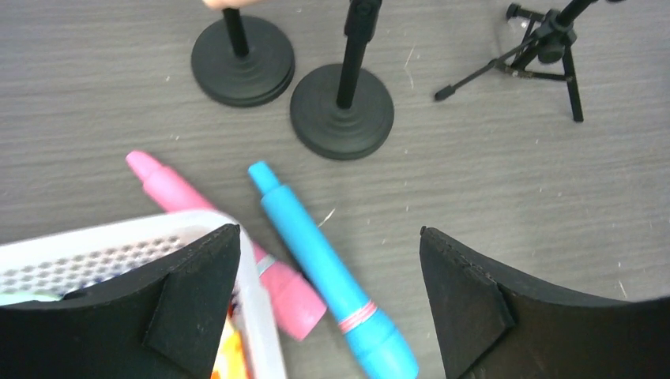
Input: how about pixel (x=79, y=50), is it farther than 20 cm from the camera
(A) No
(B) Yes
Output: (B) Yes
Input: how about the blue microphone at (x=316, y=260), is it farther than 50 cm from the camera
(A) No
(B) Yes
Output: (A) No
Input: how about the basket at (x=103, y=247), is it farther than 29 cm from the camera
(A) No
(B) Yes
Output: (A) No
Input: how about pixel (x=287, y=247), is it farther than 15 cm from the camera
(A) Yes
(B) No
Output: (A) Yes
Input: how about pixel (x=36, y=46), is it farther than 20 cm from the camera
(A) Yes
(B) No
Output: (A) Yes
Input: how about pixel (x=657, y=266), is it farther than 70 cm from the camera
(A) Yes
(B) No
Output: (B) No
Input: what depth is the table at (x=514, y=197) at
(A) 17.5 cm
(B) 36.4 cm
(C) 12.2 cm
(D) 25.2 cm
Output: (B) 36.4 cm
